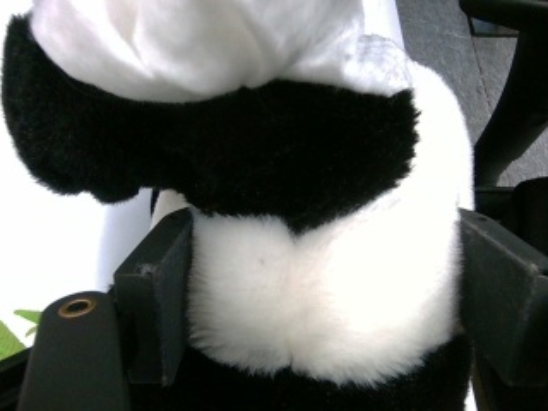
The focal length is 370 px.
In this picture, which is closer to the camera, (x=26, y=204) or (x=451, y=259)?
(x=451, y=259)

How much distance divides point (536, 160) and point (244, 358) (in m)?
1.152

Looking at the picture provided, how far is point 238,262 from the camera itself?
8.7 cm

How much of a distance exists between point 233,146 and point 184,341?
0.048 metres

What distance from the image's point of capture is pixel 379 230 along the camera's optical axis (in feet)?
0.279

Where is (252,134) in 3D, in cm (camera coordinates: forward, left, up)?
(9.2, 0.5, 1.7)

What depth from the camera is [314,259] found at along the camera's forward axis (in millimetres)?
97

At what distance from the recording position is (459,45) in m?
1.092

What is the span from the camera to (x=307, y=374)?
9.6cm

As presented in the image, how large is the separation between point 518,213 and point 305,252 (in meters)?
0.334

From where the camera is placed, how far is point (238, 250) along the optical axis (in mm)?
91

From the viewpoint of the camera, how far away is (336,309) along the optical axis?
0.300 feet

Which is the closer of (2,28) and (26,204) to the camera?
(26,204)

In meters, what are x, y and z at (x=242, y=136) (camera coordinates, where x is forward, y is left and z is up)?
(0.092, 0.008, 0.017)

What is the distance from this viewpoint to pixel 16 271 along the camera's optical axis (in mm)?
210

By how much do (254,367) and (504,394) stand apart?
0.268 metres

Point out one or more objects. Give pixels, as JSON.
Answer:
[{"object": "black furry band", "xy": [269, 161]}]

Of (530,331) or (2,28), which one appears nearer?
(530,331)
